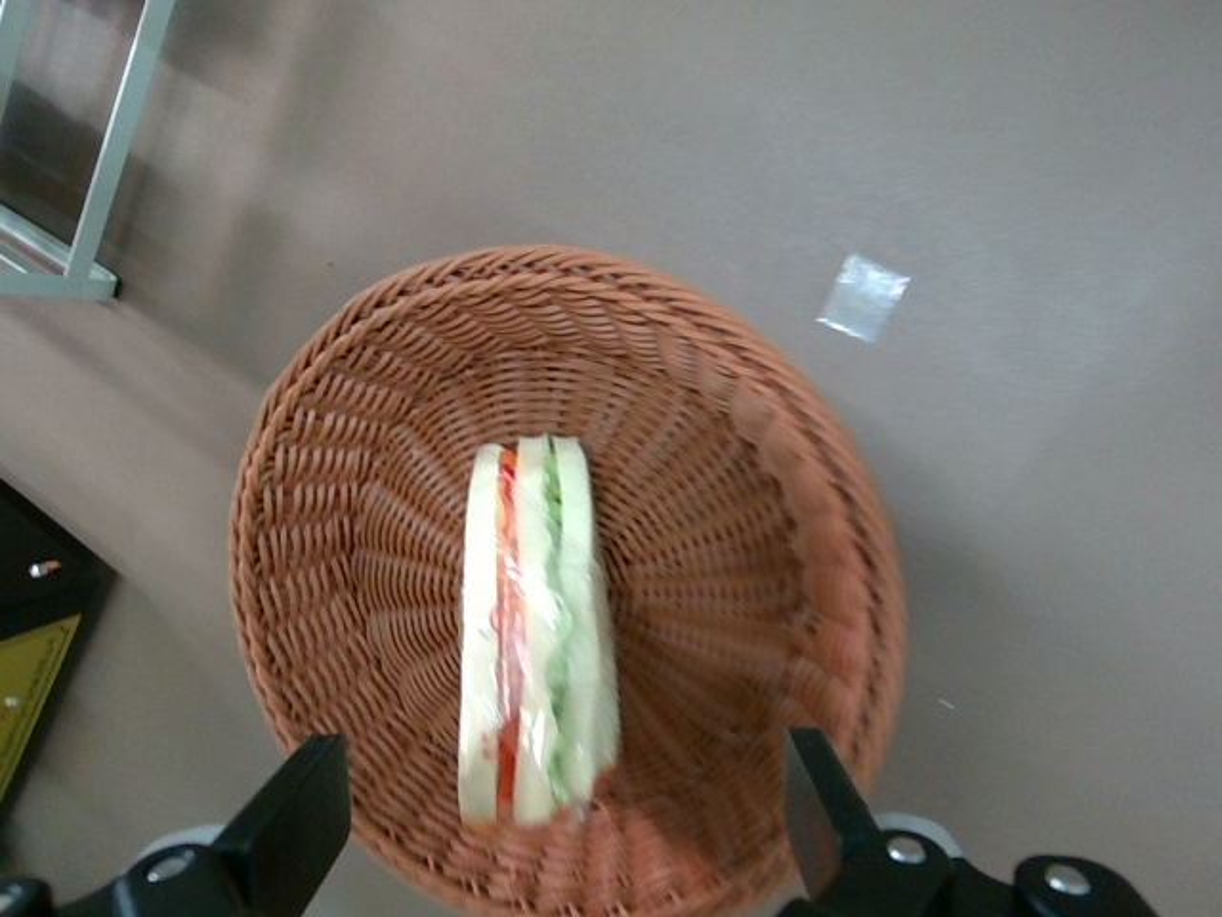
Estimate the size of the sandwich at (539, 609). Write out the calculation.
Real size ~ 15.0 cm
Opposite edges: (539, 436), (539, 822)
Size in the image = 822 - 436 = 386 px
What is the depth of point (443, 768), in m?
0.37
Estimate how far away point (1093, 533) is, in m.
0.30
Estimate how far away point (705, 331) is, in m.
0.27
